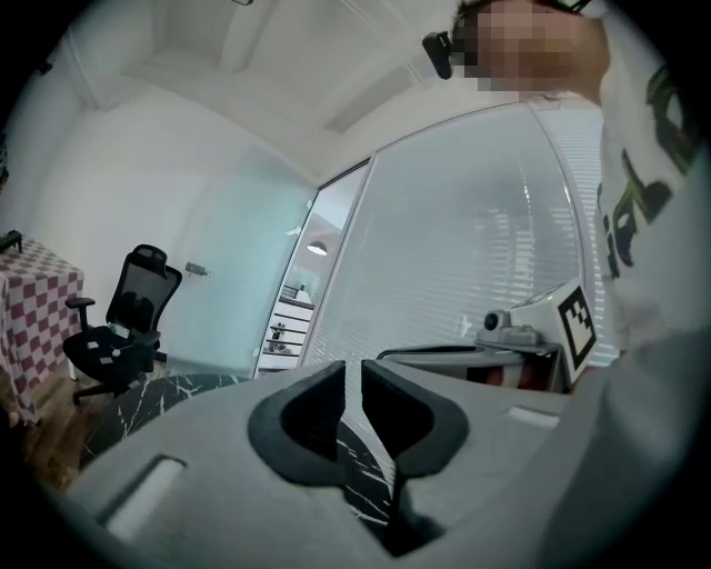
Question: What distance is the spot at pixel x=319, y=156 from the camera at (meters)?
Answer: 1.890 m

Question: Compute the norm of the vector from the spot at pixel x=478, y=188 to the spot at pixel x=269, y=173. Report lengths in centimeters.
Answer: 186.7 cm

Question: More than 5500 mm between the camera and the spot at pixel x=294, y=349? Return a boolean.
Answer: false

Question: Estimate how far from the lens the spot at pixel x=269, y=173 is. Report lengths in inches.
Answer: 58.9 in

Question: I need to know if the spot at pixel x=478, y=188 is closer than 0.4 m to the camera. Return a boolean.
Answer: false

